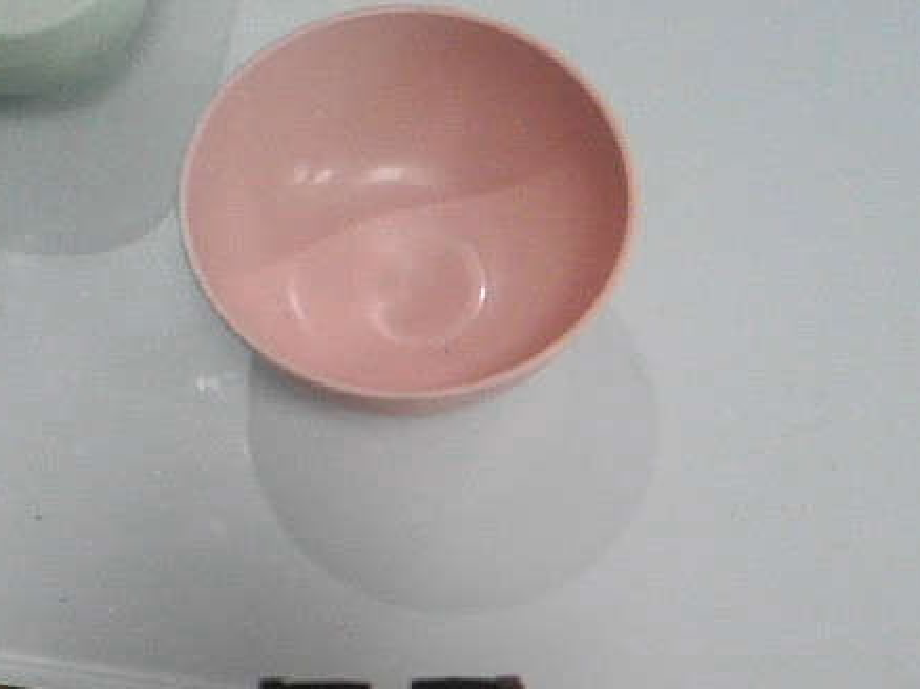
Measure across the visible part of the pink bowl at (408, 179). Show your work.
Physical size ~ 13.0 cm
Edge pixels: (258, 350), (554, 54)
Apparent size = sqrt((554 - 258)**2 + (350 - 54)**2) = 419 px
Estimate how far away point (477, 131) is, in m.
0.35
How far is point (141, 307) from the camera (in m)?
0.36
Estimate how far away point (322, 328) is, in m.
0.35
